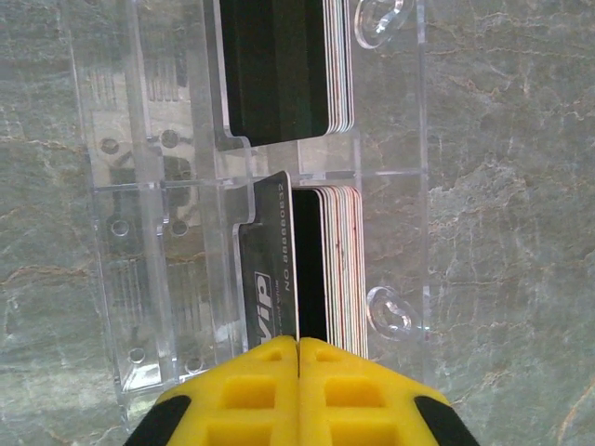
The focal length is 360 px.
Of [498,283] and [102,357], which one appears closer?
[102,357]

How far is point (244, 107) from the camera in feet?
0.571

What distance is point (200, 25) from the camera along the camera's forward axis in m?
0.170

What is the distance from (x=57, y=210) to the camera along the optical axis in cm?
15.6

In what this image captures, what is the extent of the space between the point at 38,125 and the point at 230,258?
0.101 meters

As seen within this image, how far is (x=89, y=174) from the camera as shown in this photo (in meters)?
0.159

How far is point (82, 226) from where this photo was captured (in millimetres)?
160

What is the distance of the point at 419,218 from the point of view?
229 mm

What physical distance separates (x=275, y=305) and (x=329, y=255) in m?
0.023

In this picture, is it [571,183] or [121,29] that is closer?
[121,29]

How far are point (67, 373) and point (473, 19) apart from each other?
0.300 m

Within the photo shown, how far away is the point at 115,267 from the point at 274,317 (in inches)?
3.81

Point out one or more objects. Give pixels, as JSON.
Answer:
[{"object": "dark VIP card", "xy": [268, 269]}, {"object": "clear acrylic stand", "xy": [158, 186]}]

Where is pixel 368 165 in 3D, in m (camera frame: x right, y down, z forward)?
(0.039, -0.031, 0.211)

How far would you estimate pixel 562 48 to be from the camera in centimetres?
26.2

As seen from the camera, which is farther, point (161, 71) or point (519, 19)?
point (519, 19)

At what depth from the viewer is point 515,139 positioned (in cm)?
25.3

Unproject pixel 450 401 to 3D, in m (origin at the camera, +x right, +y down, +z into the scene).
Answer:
(0.105, 0.128, 0.254)
